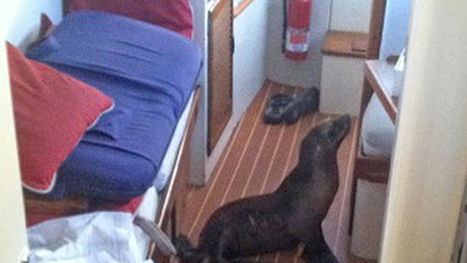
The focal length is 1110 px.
The white folded fabric near 87,259 vs the spot at 439,122, which is nearer the lens?

Pretty sure it's the spot at 439,122.

Is the spot at 402,178 at a shallower depth than the red pillow near 49,117?

yes

Estimate the true distance between the red pillow near 49,117 and the blue cushion near 134,91. (in m)

0.47 m or so.

Estimate how far the white folded fabric near 87,259 lies from the spot at 301,174 in the physical scene. (in m)

approx 1.38 m

Determine whether the blue cushion near 134,91 is positioned at a distance of less than 2 m from the camera.

no

